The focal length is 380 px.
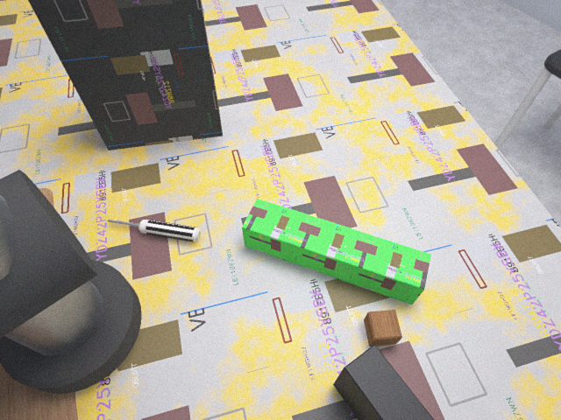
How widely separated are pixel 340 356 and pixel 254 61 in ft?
1.535

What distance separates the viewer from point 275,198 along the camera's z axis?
46.7 cm

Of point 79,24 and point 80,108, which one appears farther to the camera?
point 80,108

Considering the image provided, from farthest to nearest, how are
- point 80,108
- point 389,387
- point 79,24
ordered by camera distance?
point 80,108
point 79,24
point 389,387

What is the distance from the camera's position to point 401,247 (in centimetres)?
38.2

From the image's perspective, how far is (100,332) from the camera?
341mm

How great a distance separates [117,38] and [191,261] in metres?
0.241

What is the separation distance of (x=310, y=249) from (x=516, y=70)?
6.424 feet

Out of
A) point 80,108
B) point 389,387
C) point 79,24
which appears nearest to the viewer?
point 389,387

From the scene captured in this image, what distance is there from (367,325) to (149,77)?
0.353 metres

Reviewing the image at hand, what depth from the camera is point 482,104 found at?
1.700 metres

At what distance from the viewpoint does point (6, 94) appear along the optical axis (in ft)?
1.880

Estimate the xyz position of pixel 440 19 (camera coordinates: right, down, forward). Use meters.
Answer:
(0.868, -1.034, 2.083)

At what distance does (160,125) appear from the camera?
0.490m

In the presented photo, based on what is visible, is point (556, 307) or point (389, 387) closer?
point (389, 387)

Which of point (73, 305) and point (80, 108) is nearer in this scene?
point (73, 305)

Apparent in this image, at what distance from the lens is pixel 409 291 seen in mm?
372

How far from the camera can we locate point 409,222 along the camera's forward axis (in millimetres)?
448

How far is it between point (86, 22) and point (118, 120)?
0.124m

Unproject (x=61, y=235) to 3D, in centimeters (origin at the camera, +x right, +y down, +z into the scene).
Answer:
(-13.7, 1.6, 24.0)

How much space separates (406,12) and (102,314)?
2300mm

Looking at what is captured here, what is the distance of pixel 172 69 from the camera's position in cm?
42.8

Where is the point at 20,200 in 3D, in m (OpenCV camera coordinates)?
(-0.159, -0.006, 0.235)
